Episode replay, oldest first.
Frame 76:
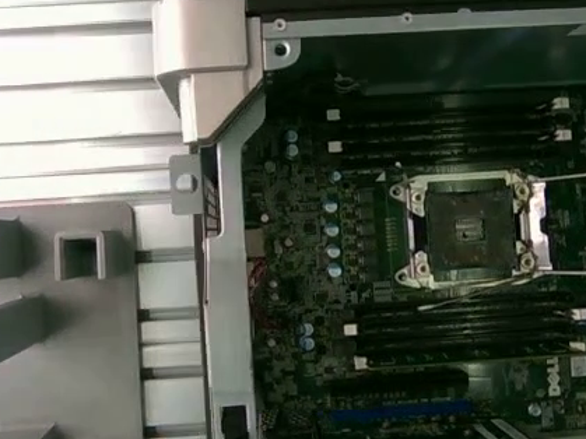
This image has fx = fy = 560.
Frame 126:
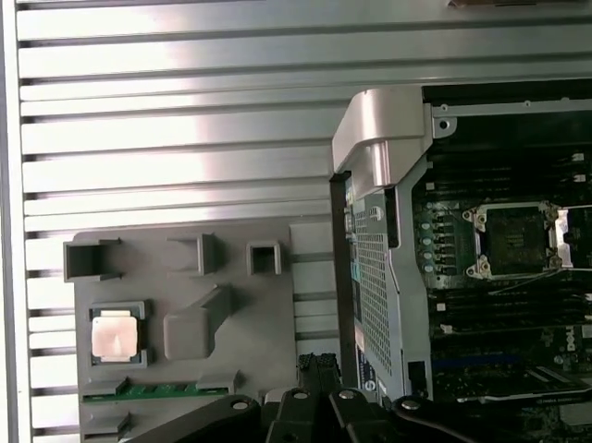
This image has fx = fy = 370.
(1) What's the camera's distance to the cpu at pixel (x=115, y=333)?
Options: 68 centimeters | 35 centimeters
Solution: 35 centimeters
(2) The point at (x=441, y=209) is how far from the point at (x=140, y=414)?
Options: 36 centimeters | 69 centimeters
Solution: 36 centimeters
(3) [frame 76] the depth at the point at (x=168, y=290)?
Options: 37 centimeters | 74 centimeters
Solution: 37 centimeters
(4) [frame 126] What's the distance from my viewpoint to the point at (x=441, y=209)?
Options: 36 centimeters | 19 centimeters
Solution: 36 centimeters
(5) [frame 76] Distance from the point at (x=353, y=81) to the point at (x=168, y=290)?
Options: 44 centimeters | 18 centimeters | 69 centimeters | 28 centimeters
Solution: 18 centimeters
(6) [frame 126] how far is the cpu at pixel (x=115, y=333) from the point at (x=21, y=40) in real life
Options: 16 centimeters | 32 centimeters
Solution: 32 centimeters
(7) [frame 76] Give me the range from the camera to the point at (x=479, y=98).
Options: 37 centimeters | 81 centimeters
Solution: 37 centimeters
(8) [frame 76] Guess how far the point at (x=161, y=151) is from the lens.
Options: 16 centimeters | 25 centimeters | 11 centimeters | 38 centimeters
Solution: 38 centimeters
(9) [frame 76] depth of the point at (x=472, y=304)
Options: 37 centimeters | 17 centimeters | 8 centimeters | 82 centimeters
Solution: 37 centimeters
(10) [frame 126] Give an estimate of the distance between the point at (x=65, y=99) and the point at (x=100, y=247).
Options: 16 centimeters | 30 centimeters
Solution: 16 centimeters
